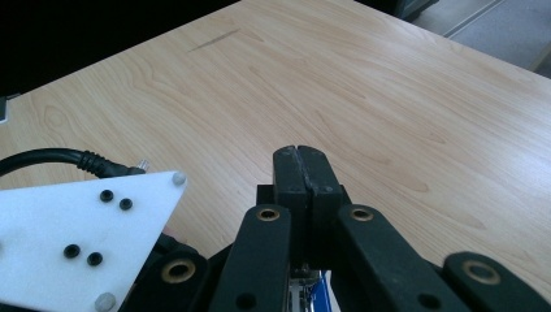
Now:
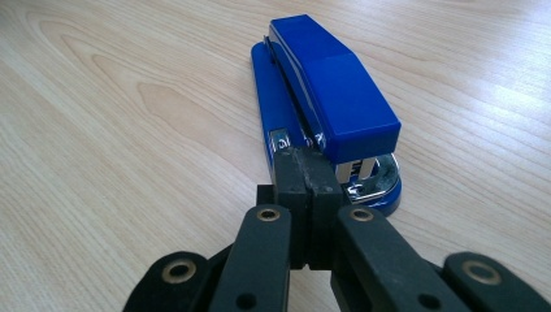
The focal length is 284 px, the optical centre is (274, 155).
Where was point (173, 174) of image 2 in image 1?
out of view
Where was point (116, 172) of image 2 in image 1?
out of view
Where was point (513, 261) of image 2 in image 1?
out of view
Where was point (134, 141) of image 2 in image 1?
out of view
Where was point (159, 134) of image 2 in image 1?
out of view
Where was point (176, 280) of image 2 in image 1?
on the gripper
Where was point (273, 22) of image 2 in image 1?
hidden
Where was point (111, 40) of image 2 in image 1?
hidden
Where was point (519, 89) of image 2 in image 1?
out of view
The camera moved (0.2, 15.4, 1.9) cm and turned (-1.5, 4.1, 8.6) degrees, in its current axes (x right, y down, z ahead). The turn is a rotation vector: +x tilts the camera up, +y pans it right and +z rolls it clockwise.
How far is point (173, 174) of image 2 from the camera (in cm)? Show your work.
Same point in image 1: out of view, so can't triangulate
Depth by eye ~ 14.9 cm
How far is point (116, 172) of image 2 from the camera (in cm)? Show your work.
Same point in image 1: out of view, so can't triangulate
Depth by eye ~ 15.3 cm
